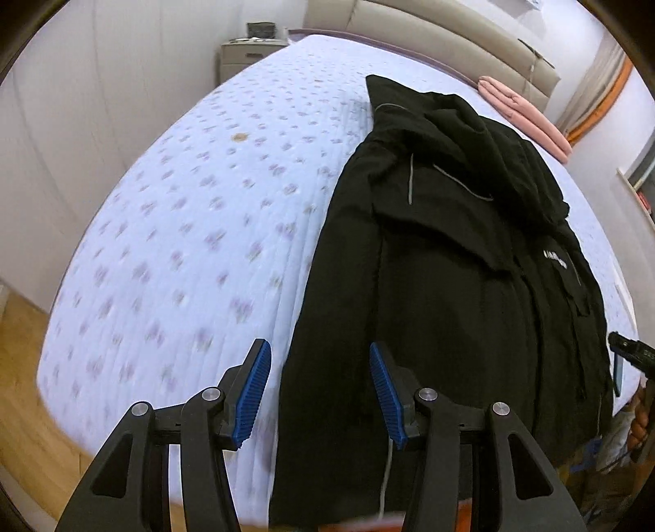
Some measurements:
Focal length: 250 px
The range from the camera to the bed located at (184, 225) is 7.6 inches.
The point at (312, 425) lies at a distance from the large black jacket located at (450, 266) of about 6.1 inches.
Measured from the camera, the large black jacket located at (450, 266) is 7.3 inches away.
